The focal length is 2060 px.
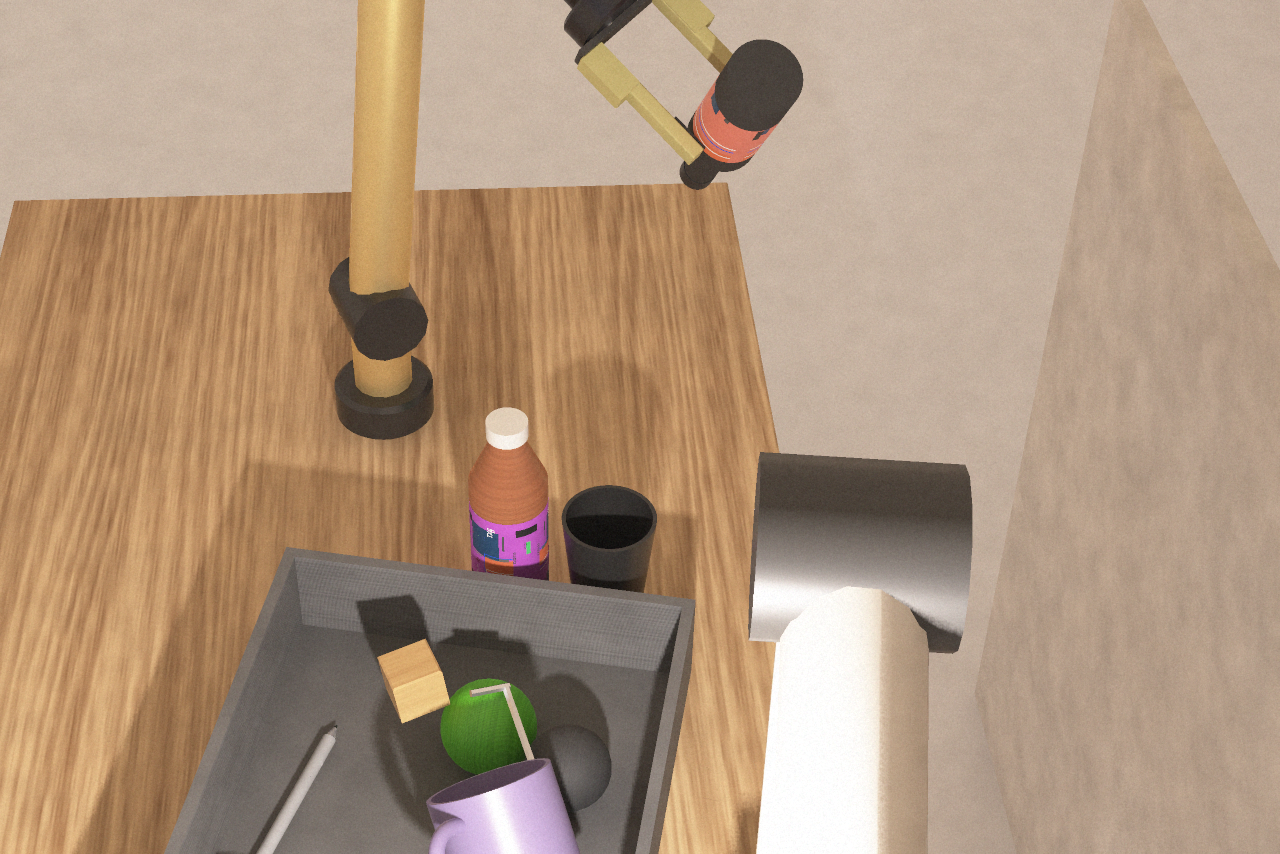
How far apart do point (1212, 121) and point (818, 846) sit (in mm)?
2878

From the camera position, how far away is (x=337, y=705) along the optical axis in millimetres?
1481

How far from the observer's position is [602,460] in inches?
66.38

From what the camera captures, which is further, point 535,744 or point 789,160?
point 789,160

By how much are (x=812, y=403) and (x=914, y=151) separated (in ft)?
2.214

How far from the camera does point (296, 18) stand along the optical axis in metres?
3.686

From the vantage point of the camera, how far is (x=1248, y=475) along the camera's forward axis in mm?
1605

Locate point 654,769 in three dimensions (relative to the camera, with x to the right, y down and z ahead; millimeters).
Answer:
(10, 225, 1354)

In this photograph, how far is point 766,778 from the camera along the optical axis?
1.027 meters

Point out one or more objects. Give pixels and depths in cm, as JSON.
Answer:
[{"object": "cup", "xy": [609, 529], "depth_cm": 153.7}, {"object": "bottle", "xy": [742, 109], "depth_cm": 157.1}]

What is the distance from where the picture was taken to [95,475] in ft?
5.438

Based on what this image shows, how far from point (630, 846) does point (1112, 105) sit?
2.943 ft

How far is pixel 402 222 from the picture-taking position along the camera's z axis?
1581mm

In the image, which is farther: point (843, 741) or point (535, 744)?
point (535, 744)

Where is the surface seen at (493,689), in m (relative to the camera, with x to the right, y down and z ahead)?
(-0.100, 0.178, 1.402)

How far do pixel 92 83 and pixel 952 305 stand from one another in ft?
4.963

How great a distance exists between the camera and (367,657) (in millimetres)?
1516

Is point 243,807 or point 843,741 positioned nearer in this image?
point 843,741
